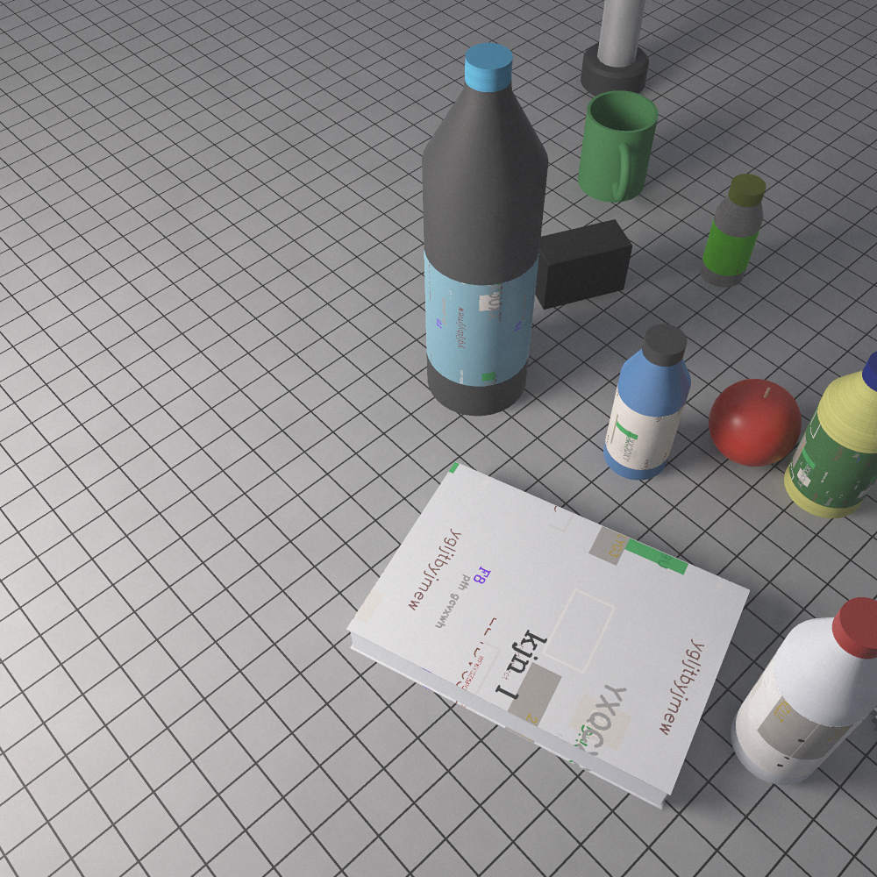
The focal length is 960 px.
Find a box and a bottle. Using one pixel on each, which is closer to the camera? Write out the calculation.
Box: at (582, 264), depth ≈ 86.8 cm
Bottle: at (809, 695), depth ≈ 53.9 cm
Comparison: 53.9 < 86.8
Answer: bottle
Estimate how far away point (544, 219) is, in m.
0.977
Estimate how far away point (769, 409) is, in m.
0.745
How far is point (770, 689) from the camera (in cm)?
57.6
